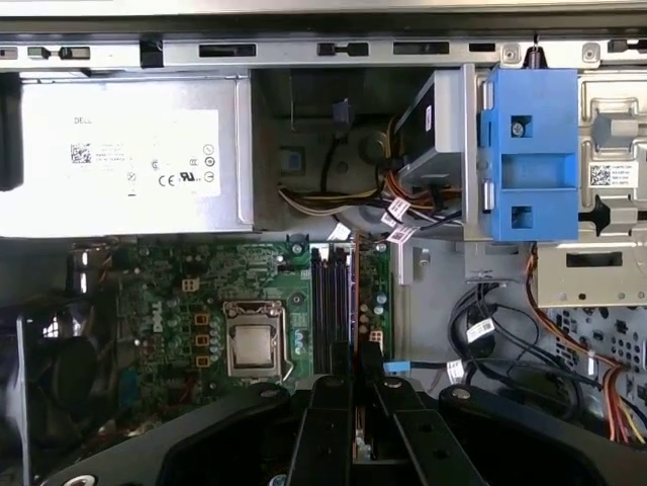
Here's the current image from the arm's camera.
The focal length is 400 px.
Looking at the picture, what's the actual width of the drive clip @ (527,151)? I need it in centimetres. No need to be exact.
5 cm
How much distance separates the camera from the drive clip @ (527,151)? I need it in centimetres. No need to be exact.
19 cm
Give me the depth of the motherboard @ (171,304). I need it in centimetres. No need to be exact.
34 cm
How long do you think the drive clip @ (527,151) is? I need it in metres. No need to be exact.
0.08 m
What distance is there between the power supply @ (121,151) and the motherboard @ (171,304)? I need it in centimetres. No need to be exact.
17 cm
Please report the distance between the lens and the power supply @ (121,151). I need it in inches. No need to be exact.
8 in
